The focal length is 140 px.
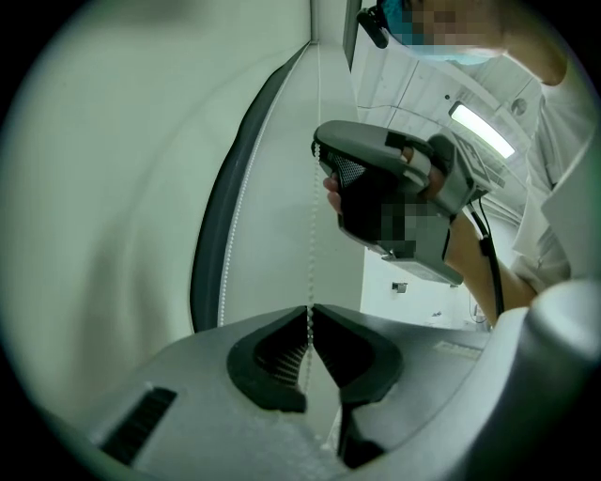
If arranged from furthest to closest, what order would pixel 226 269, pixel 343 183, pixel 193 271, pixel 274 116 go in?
pixel 274 116 → pixel 226 269 → pixel 193 271 → pixel 343 183

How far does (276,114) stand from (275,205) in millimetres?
261

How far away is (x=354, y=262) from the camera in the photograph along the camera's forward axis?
0.207 metres

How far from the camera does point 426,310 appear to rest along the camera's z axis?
137.8cm

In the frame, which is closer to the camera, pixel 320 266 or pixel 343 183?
pixel 343 183

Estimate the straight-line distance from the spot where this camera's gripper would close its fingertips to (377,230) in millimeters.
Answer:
85

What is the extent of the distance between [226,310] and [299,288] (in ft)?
0.425

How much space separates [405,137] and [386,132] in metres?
0.015

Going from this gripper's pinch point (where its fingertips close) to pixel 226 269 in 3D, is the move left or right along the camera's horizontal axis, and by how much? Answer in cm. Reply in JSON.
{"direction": "left", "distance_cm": 13.6}

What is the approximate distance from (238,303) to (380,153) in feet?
0.871

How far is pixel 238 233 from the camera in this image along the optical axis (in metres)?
0.233

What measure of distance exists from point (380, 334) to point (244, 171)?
0.981ft

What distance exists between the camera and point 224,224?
21.2 centimetres

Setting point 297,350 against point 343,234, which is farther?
point 343,234

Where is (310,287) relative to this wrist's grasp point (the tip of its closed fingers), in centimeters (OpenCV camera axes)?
(0.3, 1.8, 9.6)

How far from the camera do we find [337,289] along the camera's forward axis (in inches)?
7.91

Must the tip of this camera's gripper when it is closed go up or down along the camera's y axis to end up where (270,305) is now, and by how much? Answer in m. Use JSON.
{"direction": "down", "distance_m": 0.050}

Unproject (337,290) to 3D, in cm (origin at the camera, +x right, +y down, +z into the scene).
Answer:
(5.2, 7.7, 20.1)

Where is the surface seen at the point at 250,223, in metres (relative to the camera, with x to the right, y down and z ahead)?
(-0.090, -0.028, 0.234)

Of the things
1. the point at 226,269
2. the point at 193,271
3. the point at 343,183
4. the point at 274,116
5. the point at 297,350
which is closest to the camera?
the point at 297,350

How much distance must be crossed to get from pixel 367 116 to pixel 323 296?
5.899 feet

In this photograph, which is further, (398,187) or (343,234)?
(343,234)

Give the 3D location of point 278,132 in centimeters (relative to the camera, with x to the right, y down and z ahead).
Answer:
(-5.4, -23.7, 27.0)

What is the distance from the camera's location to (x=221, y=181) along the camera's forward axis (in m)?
0.214

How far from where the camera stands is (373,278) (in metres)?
1.585

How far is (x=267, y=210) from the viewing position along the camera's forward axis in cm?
23.6

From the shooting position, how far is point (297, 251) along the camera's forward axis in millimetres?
218
